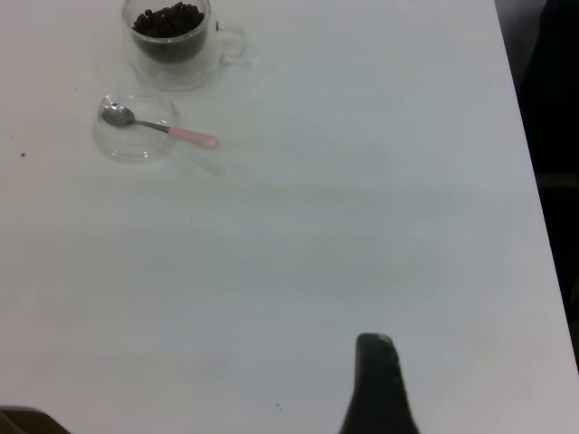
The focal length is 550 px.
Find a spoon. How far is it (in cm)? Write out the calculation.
Pixel: (115, 113)
Opposite edges: (102, 110), (215, 147)
Size in the image = √((215 − 102)² + (147 − 110)²) = 119 px
Physical size ≈ 12.5 cm
Distance = focal length × physical size ÷ size in the image = 550 × 12.5 ÷ 119 = 57.8 cm
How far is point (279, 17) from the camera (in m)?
0.647
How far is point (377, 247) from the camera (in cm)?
51.1
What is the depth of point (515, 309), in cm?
48.7
